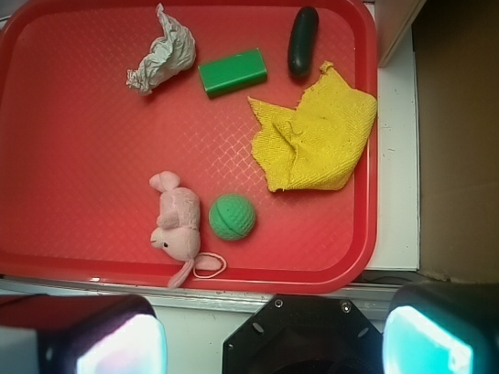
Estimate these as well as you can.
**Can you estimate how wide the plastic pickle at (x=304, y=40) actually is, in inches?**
around 0.9 in

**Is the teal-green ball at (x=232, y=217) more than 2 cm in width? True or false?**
true

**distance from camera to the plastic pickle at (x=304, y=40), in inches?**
around 10.2 in

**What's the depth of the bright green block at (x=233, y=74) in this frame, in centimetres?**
around 26.5 cm

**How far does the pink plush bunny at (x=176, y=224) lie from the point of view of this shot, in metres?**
around 0.242 m

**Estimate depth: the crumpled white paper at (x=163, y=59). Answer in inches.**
around 9.9 in

